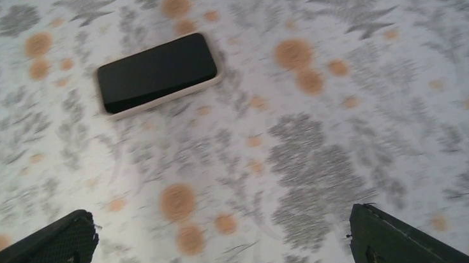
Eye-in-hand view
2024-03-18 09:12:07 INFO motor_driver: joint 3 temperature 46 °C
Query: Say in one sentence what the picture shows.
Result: The picture shows a black, phone-like object with a light rim lying on a patterned surface, with two dark gripper fingers at the lower corners.
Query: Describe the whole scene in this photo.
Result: A dark, rounded rectangular object with a pale edge, resembling a smartphone, lies on a light surface patterned with grey floral shapes and orange-brown dots. The black tips of a gripper show at the bottom left and bottom right corners. Nothing is being held between them.
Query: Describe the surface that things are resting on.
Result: It is a whitish surface with a grey floral pattern and orange-brown round spots.
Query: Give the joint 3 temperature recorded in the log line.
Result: 46 °C
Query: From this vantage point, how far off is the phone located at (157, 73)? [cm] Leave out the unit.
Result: 32.8
